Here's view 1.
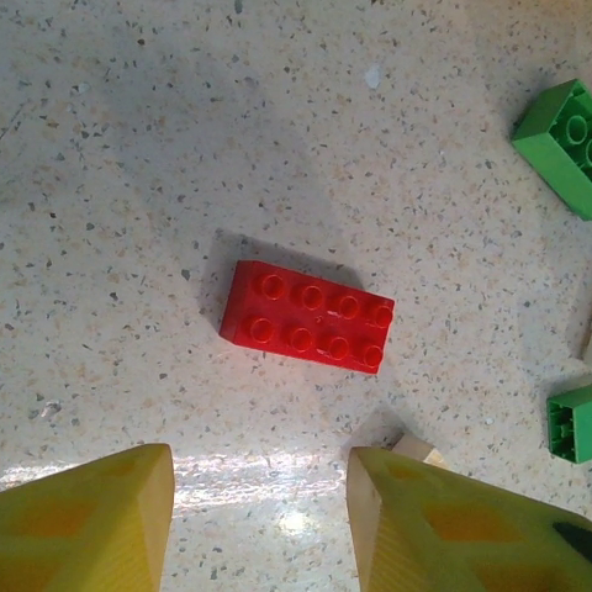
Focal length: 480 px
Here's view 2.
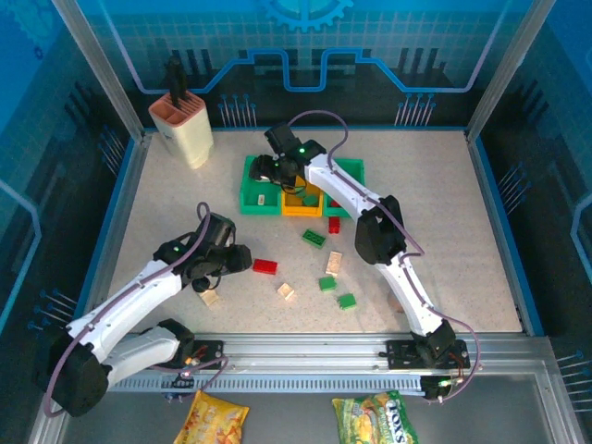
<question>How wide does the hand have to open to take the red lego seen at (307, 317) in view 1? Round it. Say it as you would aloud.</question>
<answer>three centimetres</answer>
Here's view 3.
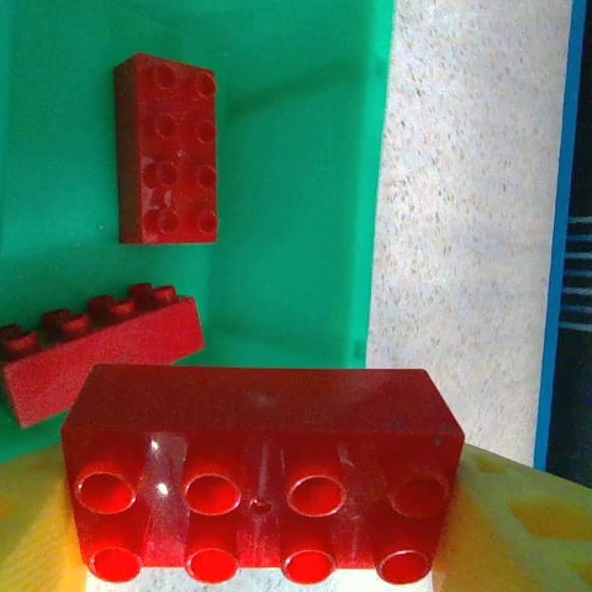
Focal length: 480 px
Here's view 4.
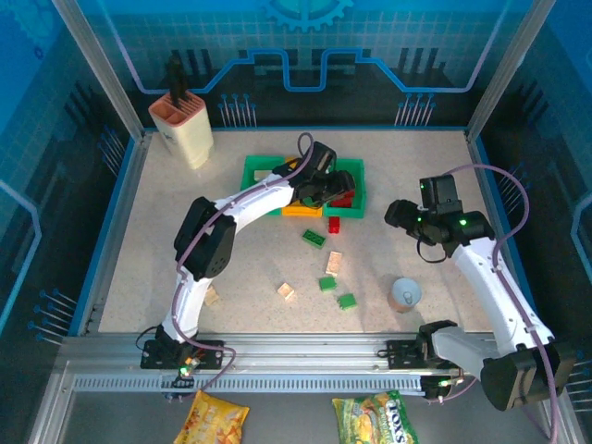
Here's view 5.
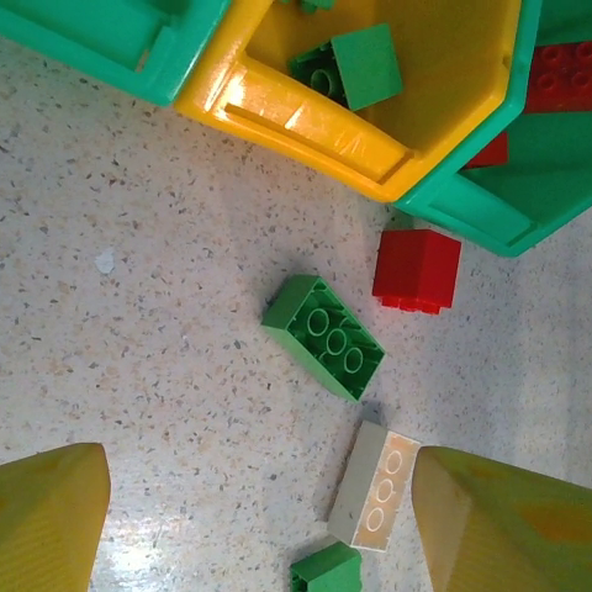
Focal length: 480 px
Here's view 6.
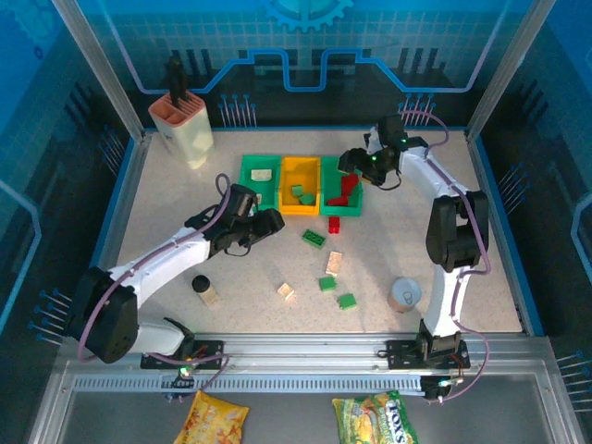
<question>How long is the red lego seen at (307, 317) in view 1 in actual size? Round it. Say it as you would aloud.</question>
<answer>seven centimetres</answer>
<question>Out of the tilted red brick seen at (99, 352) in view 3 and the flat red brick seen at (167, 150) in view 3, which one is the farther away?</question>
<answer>the flat red brick</answer>
